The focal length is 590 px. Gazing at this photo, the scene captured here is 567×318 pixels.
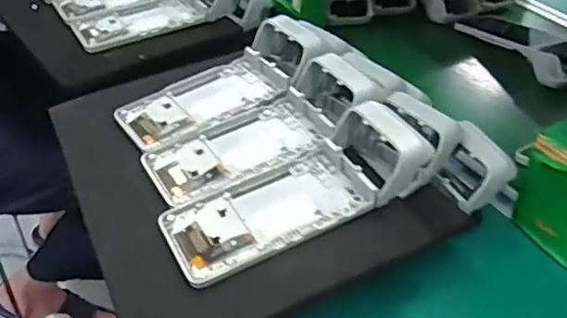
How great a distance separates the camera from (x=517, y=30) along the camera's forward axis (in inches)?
43.40

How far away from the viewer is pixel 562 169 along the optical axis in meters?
0.512

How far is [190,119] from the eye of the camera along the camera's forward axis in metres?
0.572

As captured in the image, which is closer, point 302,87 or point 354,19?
point 302,87

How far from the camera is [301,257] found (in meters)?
0.462

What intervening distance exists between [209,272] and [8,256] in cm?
115.4

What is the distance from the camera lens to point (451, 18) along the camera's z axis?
3.162ft

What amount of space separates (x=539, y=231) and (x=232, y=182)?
30.2 cm

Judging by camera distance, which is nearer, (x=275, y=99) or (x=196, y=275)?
(x=196, y=275)

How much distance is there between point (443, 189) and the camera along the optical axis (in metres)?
0.549

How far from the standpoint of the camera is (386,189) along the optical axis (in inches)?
18.93

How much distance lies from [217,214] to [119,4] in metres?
0.469

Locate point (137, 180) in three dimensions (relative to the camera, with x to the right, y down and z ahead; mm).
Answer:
(-128, 19, 515)

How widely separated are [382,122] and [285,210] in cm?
11.0

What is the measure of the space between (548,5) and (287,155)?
2.560 feet

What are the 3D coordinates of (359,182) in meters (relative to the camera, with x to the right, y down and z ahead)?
(0.064, 0.020, 0.499)

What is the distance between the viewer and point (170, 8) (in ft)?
2.671

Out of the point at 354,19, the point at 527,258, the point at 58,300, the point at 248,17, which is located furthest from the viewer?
the point at 58,300

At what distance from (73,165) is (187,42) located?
0.277 meters

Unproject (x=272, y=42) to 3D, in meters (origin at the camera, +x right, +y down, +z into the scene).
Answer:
(-0.012, -0.133, 0.668)

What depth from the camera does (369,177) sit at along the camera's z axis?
1.626 feet

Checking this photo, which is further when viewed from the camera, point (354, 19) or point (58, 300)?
point (58, 300)

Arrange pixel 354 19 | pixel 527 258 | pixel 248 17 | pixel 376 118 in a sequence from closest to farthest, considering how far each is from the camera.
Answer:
pixel 376 118, pixel 527 258, pixel 248 17, pixel 354 19
